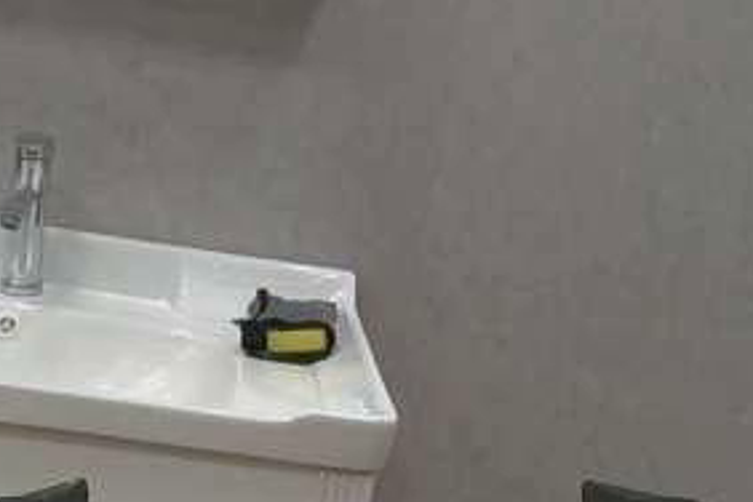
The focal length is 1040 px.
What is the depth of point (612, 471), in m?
1.42
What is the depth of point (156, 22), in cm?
126.7
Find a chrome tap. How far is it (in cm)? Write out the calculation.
Location: (36, 148)
Opposite edges: (17, 295), (30, 135)
Size in the image = sqrt((30 - 17)**2 + (295 - 135)**2) = 161 px
Actual size ~ 19.5 cm
Distance from the camera = focal length * actual size / size in the image = 1040 * 19.5 / 161 = 126.0 cm
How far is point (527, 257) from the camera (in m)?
1.35
